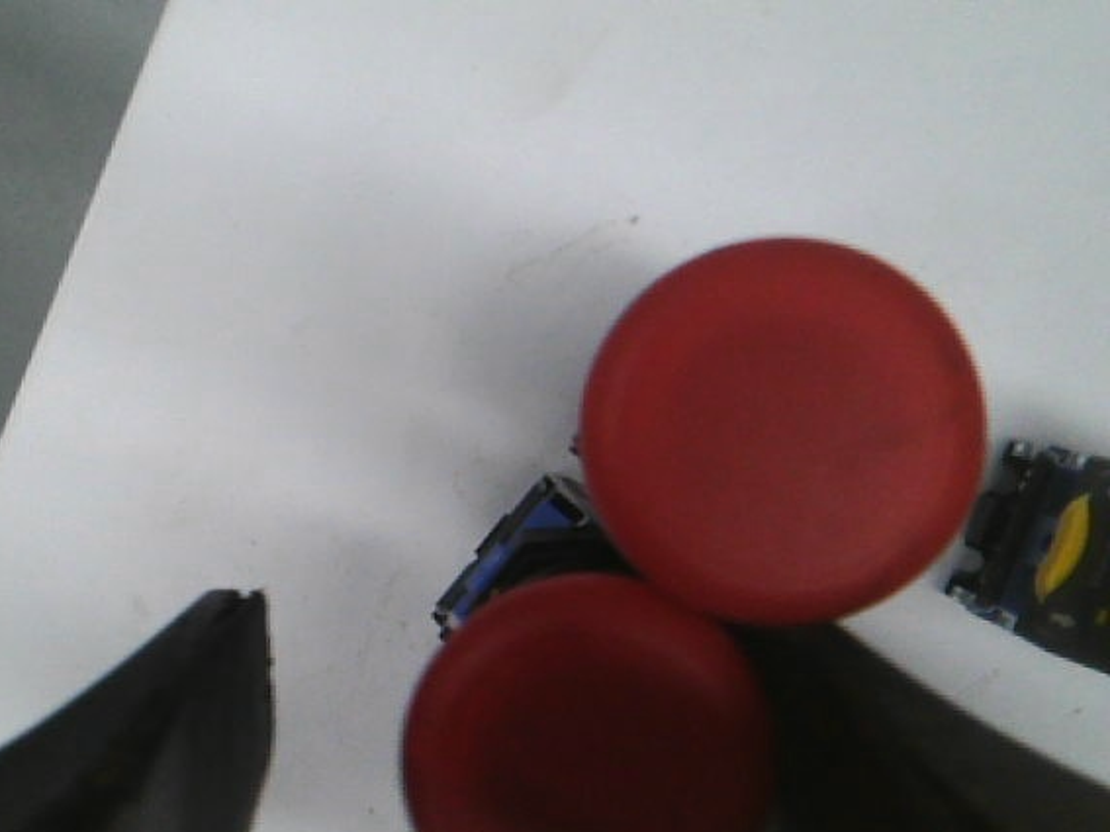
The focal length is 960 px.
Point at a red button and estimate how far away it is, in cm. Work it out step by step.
Location: (782, 425)
Edge pixels: (582, 431), (983, 431)
Apparent size = 983 - 582 = 401 px
Real size ≈ 4.0 cm
Depth = focal length * real size / apparent size = 960 * 4.0 / 401 = 9.6 cm
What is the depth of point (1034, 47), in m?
0.17
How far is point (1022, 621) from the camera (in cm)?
14.7
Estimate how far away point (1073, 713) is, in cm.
17.1
